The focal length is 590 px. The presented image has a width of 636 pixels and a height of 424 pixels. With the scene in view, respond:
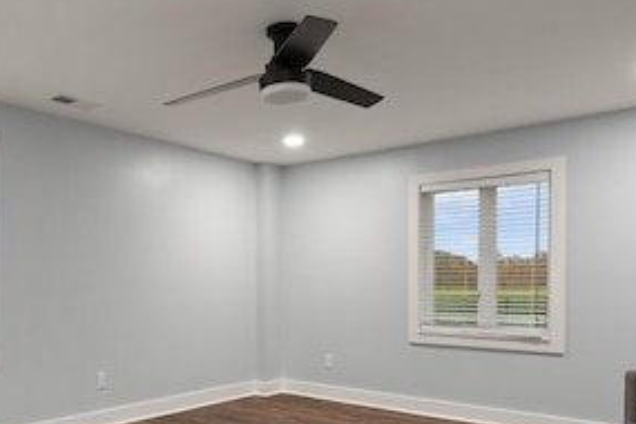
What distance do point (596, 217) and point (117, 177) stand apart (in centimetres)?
398

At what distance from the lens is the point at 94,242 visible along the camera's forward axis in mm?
4853

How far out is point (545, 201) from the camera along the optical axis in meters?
5.56

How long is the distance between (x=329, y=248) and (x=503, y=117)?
217cm

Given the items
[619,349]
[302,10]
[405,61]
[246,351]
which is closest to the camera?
[302,10]

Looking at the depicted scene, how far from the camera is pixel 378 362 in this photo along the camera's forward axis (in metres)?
6.09

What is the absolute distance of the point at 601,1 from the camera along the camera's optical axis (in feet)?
10.8

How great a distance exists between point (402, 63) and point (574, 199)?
2256mm

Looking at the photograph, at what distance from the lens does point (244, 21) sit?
3179 millimetres

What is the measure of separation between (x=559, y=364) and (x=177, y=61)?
3.90m

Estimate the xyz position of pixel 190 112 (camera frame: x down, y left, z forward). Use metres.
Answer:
(-0.77, 1.04, 4.70)

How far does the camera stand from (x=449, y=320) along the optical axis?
590 centimetres

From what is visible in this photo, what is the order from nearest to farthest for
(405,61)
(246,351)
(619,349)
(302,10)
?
(302,10) → (405,61) → (619,349) → (246,351)

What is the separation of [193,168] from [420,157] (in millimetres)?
2225

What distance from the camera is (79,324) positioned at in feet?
15.2

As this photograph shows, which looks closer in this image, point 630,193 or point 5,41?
point 5,41

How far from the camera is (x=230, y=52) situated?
11.8ft

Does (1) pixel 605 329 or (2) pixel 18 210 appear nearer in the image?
(2) pixel 18 210

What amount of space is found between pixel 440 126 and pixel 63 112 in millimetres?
3174

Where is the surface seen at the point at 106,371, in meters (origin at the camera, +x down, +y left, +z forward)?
(1.40, 1.86, 4.82)

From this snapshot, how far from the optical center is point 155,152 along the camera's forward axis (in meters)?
5.55

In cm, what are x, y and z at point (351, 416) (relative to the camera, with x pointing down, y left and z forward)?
(194, -28, 556)
